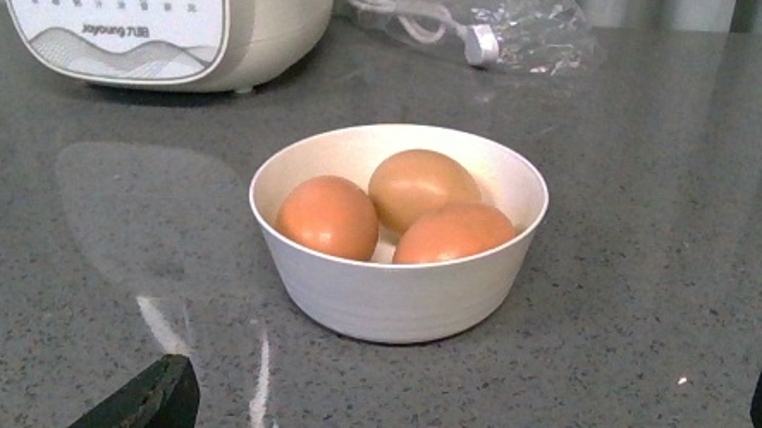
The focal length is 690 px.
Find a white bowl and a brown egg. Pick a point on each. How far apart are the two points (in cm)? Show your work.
White bowl: at (381, 301), depth ~ 24.1 cm
Brown egg: at (327, 214), depth ~ 26.9 cm
Gap across the image ~ 3.8 cm
Depth gap = 26.9 - 24.1 = 2.8 cm
Straight-line distance = sqrt(gap across the image**2 + depth gap**2) = sqrt(3.8**2 + 2.8**2) = 4.7 cm
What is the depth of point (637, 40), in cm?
64.6
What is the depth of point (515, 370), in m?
0.253
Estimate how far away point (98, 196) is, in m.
0.366
